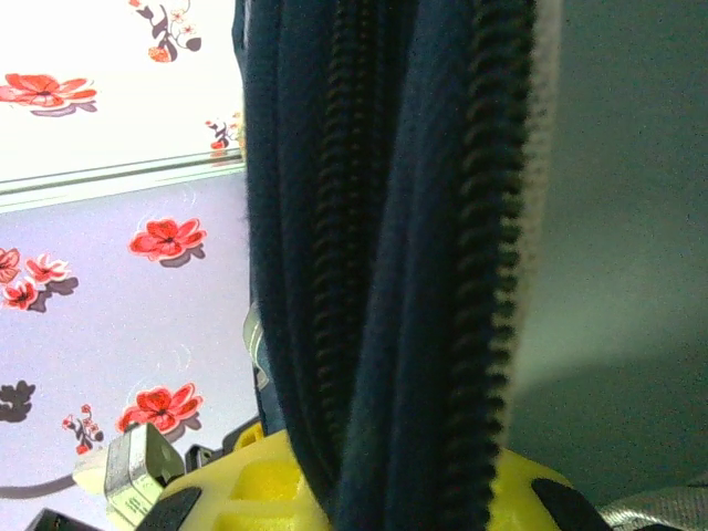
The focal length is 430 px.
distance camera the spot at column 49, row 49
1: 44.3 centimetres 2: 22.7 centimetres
1: 44.3 centimetres
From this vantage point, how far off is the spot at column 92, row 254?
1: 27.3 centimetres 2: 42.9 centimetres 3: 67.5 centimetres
3: 67.5 centimetres
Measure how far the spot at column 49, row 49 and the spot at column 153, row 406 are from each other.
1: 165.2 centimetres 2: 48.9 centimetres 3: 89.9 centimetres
2: 48.9 centimetres
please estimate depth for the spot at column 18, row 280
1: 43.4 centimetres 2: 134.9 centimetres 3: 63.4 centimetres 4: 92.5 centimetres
3: 63.4 centimetres
